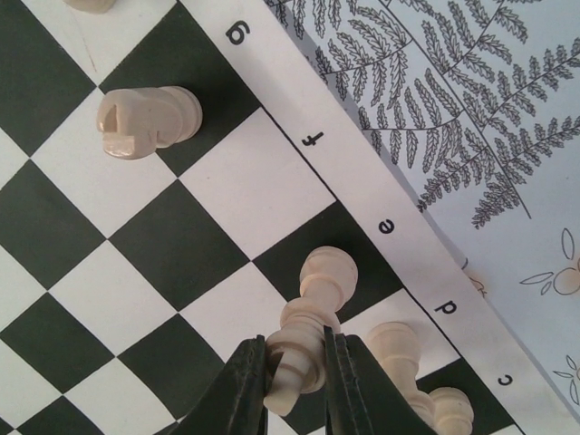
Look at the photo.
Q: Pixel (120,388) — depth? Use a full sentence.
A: The z-distance from the camera to pixel (120,388) is 16.2 centimetres.
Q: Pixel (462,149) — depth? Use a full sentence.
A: The z-distance from the camera to pixel (462,149) is 11.6 centimetres.
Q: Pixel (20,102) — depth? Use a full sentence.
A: The z-distance from the camera to pixel (20,102) is 12.7 centimetres.
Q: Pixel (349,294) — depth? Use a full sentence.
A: The z-distance from the camera to pixel (349,294) is 12.0 centimetres.
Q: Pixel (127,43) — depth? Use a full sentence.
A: The z-distance from the camera to pixel (127,43) is 11.6 centimetres.
